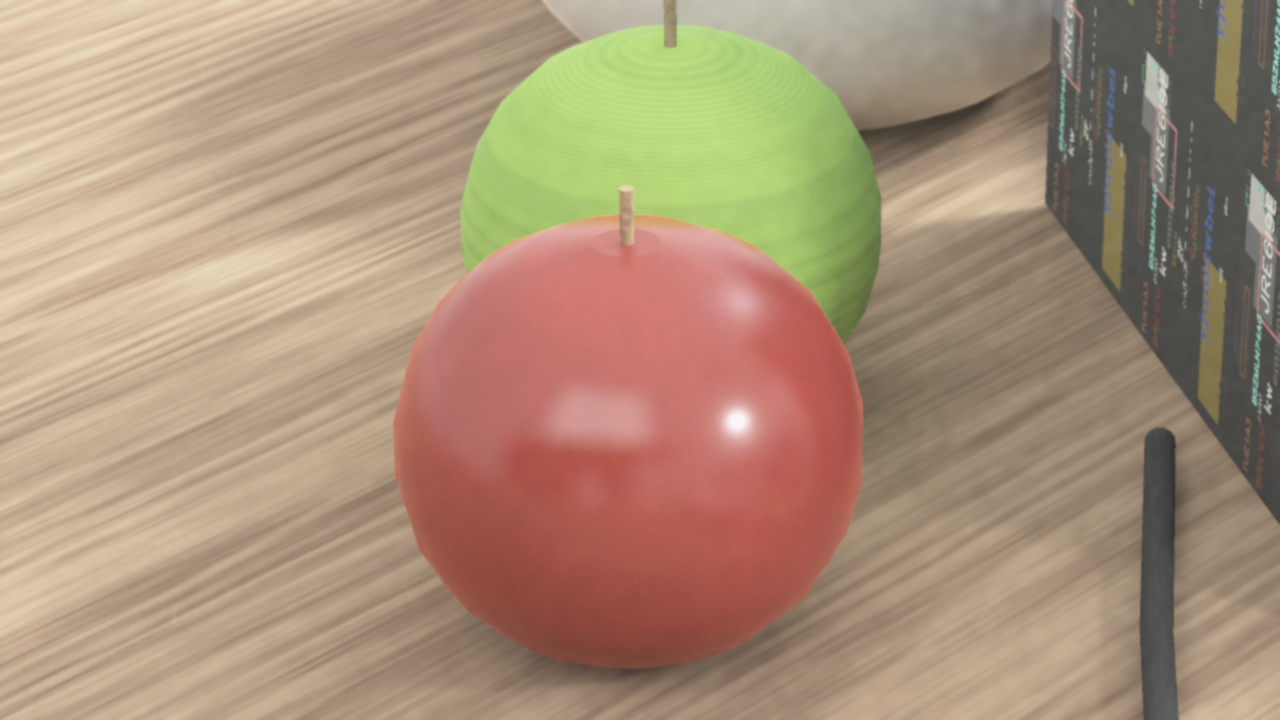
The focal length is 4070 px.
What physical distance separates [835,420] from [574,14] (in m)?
0.25

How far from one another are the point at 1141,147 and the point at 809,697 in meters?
0.17

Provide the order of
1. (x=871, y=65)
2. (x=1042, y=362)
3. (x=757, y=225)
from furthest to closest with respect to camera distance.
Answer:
(x=871, y=65)
(x=1042, y=362)
(x=757, y=225)

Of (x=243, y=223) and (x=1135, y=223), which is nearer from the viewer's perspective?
(x=1135, y=223)

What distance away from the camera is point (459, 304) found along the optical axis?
70.5 centimetres

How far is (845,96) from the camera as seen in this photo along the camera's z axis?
911 millimetres

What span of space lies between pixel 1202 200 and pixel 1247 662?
0.11 meters

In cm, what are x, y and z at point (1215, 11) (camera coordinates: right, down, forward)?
(11.0, -6.7, 77.7)

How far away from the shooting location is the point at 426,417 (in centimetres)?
69.8

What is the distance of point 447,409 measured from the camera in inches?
27.29

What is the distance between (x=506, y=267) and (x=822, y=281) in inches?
3.62

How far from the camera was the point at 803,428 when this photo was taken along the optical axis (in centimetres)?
69.1

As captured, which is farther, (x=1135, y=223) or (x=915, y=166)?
(x=915, y=166)

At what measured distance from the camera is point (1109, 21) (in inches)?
33.28

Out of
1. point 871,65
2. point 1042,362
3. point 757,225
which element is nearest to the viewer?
point 757,225

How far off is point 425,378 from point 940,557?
4.54 inches

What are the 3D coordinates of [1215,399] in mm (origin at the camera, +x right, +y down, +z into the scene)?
(113, 8, 800)

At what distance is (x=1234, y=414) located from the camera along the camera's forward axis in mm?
789

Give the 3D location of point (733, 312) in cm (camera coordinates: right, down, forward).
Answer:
(1.6, -0.8, 69.1)

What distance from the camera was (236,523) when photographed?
0.78m

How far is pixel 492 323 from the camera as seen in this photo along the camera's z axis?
0.69 meters
